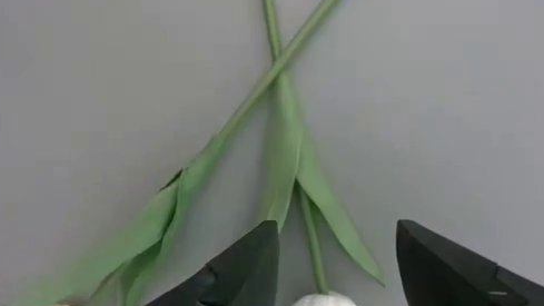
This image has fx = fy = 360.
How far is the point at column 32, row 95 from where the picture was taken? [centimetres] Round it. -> Approx. 17 cm
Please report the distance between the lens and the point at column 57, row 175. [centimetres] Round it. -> Approx. 17 cm
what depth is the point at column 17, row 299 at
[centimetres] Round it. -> Approx. 17 cm
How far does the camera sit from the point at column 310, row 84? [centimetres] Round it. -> Approx. 16 cm
